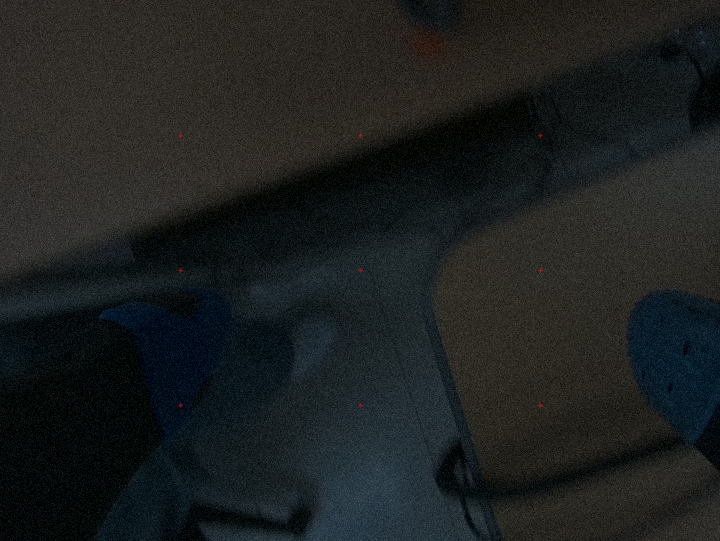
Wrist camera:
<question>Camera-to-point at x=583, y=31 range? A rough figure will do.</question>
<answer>13 inches.</answer>
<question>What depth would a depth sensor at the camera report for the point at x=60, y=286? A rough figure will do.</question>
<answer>26 inches.</answer>
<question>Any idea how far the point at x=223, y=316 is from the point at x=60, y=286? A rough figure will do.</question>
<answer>26 inches.</answer>
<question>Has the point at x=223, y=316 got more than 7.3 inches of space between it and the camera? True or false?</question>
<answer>False.</answer>
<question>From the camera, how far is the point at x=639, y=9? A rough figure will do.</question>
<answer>13 inches.</answer>
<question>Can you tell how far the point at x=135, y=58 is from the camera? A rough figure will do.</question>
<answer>16 inches.</answer>
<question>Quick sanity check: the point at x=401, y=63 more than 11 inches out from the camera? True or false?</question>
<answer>True.</answer>
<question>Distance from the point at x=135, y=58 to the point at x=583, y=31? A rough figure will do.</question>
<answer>13 inches.</answer>
